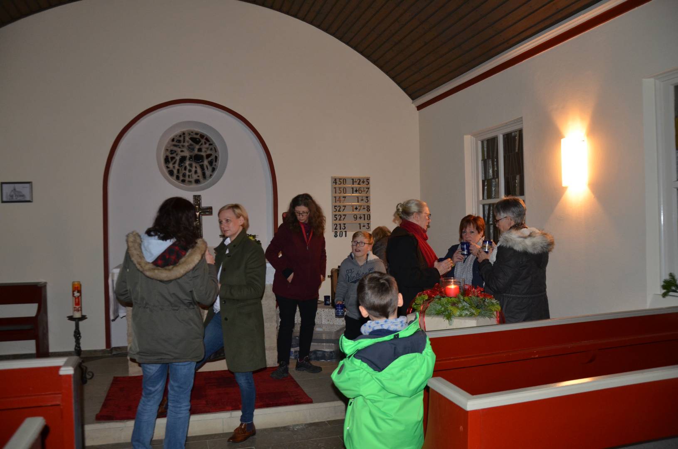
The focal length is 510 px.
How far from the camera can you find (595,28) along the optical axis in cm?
424

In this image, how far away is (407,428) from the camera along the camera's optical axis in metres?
2.12

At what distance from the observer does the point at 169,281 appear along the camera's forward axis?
264cm

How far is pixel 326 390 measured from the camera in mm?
4293

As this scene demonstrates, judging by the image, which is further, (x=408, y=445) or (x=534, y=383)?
(x=534, y=383)

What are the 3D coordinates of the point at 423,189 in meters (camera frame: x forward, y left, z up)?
(7.20, -1.19, 0.49)

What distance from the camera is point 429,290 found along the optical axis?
3.62 m

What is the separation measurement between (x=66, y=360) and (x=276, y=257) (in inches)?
90.4

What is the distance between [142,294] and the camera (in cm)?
265

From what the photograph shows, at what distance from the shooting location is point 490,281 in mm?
3402

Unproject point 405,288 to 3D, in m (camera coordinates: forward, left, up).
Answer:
(3.78, -0.49, -0.47)

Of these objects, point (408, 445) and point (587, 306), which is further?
point (587, 306)

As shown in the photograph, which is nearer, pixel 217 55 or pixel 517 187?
pixel 517 187

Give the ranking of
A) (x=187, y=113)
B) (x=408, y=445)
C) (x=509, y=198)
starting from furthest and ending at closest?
(x=187, y=113) > (x=509, y=198) > (x=408, y=445)

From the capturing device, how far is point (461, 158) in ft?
20.5

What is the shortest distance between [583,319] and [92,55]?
5.92 meters

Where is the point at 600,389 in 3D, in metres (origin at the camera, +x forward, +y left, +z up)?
(2.06, -1.05, -0.66)

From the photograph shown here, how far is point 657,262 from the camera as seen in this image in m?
3.80

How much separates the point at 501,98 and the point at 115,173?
15.1ft

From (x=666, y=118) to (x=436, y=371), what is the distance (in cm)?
272

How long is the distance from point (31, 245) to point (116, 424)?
325cm

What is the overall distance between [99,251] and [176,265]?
13.2ft

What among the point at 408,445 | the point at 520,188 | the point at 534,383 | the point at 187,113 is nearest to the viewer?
the point at 408,445
